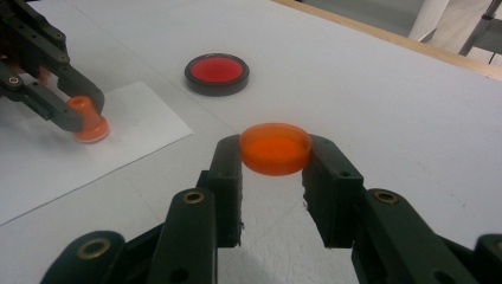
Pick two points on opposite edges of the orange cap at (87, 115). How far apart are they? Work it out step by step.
True span ~ 3.7 cm
Endpoints: (82, 95), (95, 141)
Span in pixels = sqrt((95 - 82)**2 + (141 - 95)**2) = 48 px
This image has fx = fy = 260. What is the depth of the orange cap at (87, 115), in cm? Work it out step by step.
Distance from the camera = focal length * true span / span in pixels = 260 * 3.7 / 48 = 20.0 cm
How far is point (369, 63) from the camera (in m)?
0.323
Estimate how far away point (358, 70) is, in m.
0.310
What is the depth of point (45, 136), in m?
0.212
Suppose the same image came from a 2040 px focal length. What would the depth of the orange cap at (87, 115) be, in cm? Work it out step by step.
Distance from the camera = focal length * true span / span in pixels = 2040 * 3.7 / 48 = 157.2 cm
